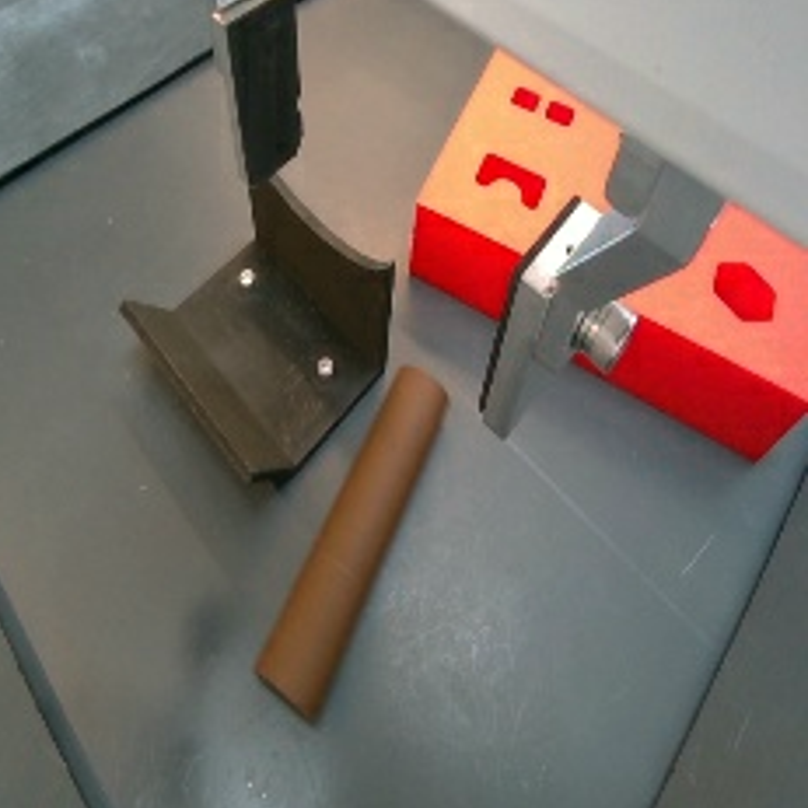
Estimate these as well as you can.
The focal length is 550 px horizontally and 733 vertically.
Prompt: A vertical line starts at the photo's centre and slides sideways. To reach a side edge without ever crossing the fixture near 267,341, which way should it slide, left or right?
Response: right

Prompt: If y grows downward from the top of the photo, does the peg near 358,540 have a bigger y than the fixture near 267,341?
Response: yes

Prompt: Ignoring the half of the frame that the fixture near 267,341 is missing from, which half remains to look at, left or right?
Response: left

